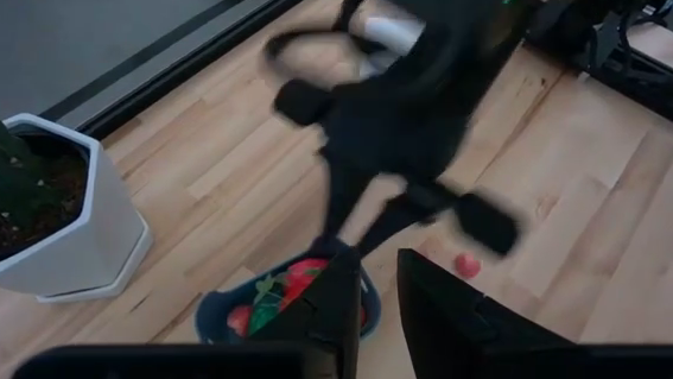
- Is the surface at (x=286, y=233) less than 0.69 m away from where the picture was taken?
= yes
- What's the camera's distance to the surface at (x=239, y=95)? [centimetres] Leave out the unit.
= 52.8
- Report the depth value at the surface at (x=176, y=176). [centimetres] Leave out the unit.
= 46.6
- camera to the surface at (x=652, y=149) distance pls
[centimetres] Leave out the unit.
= 51.4
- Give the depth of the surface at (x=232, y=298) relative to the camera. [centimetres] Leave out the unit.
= 36.9
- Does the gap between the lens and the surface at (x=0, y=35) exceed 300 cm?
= no
